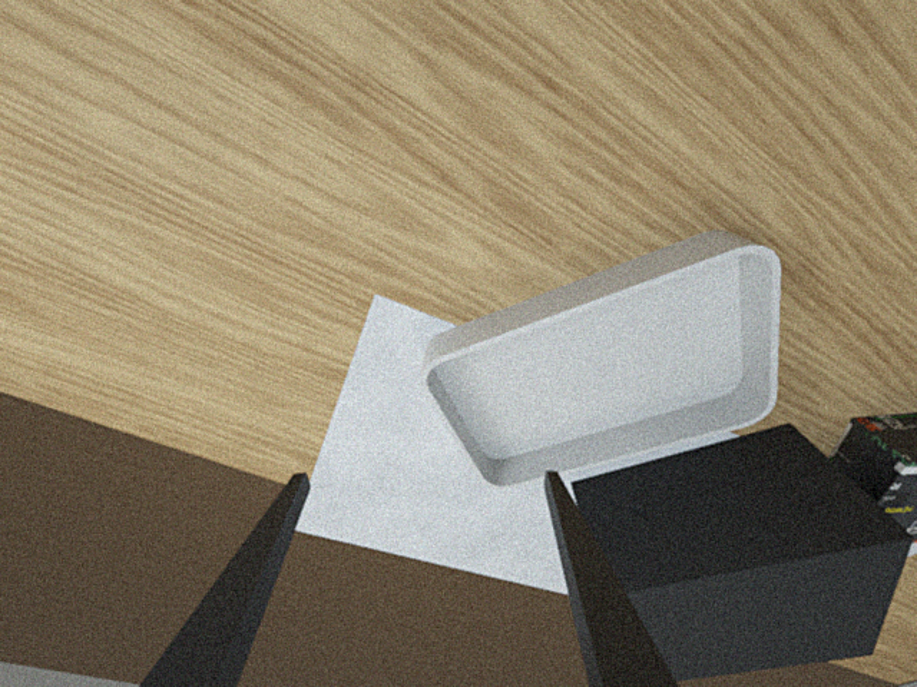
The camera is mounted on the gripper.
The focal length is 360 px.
Input: Which of the box seen at (748, 553) and the tray seen at (613, 362) sits nearer to my fingertips?
Output: the tray
Input: Which of pixel (856, 604) and pixel (873, 548) sits nearer to my fingertips?
Output: pixel (873, 548)
Input: lateral delta fingertips to pixel (179, 89)
Output: 4.8 in to the left
Input: Determine if the end effector, advanced 2.7 in along its pointing direction, would still be short of pixel (179, 89). (yes/no)
Output: yes
